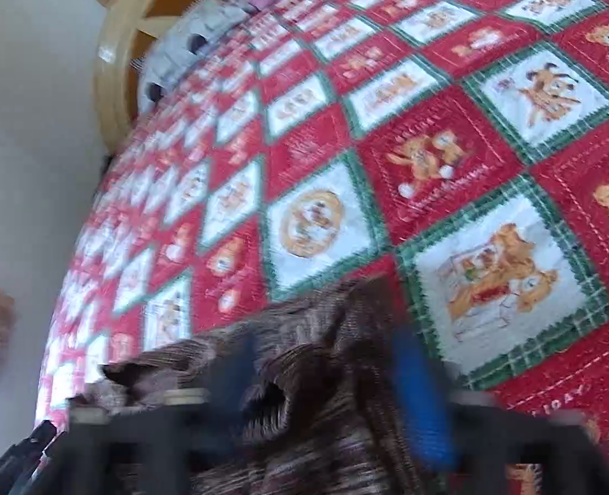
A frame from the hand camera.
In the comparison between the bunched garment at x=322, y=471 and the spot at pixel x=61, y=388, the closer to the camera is the bunched garment at x=322, y=471.
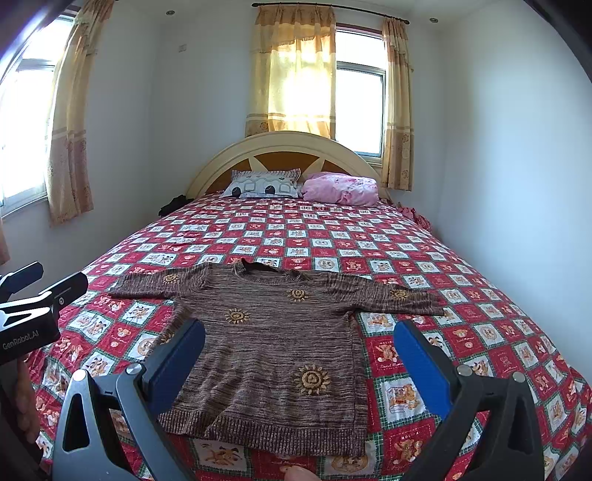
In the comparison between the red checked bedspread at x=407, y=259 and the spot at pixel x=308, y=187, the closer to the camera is the red checked bedspread at x=407, y=259.
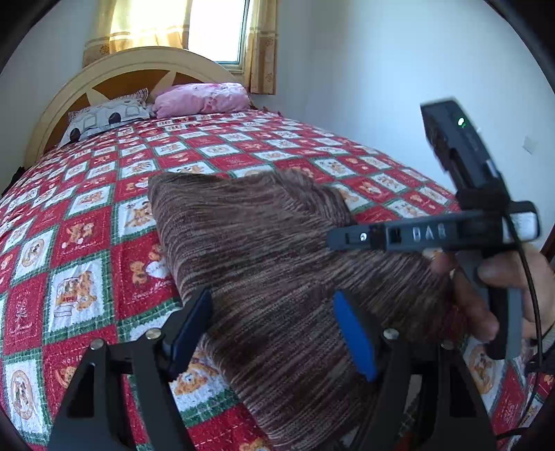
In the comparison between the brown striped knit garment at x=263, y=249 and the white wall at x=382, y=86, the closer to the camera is the brown striped knit garment.
